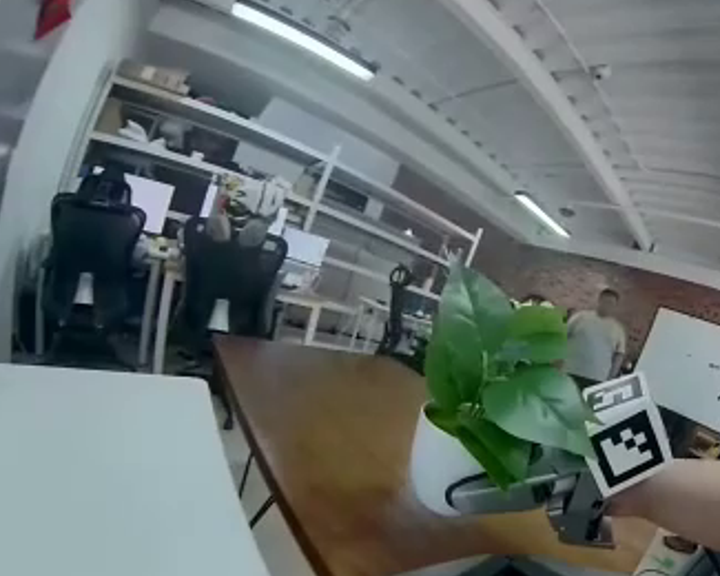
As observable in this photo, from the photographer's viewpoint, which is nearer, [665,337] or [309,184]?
[665,337]

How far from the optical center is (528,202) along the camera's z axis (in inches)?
144.88

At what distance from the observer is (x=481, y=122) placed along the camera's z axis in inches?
138.40

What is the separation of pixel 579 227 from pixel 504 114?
7.708 ft

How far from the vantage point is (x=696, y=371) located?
6.000ft

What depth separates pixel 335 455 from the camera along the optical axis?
471mm

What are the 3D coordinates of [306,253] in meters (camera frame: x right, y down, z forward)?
(-0.398, -0.258, 2.763)

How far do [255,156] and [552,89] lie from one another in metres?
2.77

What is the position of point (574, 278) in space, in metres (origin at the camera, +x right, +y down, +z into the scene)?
(2.988, -0.305, 4.263)

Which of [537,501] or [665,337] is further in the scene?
[665,337]

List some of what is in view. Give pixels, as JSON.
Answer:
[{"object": "plant", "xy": [497, 384]}]

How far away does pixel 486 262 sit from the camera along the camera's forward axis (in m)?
5.56

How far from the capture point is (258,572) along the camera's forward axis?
212 millimetres

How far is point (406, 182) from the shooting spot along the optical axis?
15.597 feet

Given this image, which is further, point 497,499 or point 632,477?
point 497,499

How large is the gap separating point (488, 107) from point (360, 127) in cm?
135.7

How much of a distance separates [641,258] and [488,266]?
248.2 centimetres

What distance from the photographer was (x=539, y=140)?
10.495 ft
